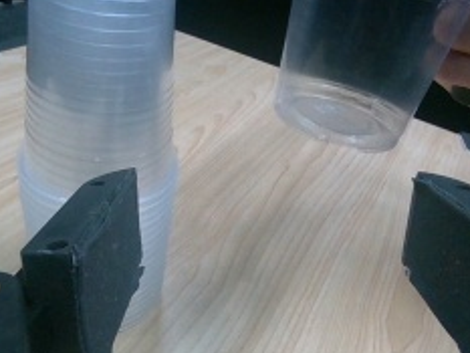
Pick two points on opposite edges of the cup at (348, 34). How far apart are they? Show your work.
True span ~ 5.3 cm
Opposite edges: (289, 24), (446, 52)
Span in pixels = sqrt((446 - 289)**2 + (52 - 24)**2) = 159 px
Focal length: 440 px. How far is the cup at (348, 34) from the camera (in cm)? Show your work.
Distance from the camera = focal length * true span / span in pixels = 440 * 5.3 / 159 = 14.7 cm
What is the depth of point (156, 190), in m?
0.193
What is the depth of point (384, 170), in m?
0.432
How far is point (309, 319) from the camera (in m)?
0.266
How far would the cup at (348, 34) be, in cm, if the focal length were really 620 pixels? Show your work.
Distance from the camera = focal length * true span / span in pixels = 620 * 5.3 / 159 = 20.7 cm
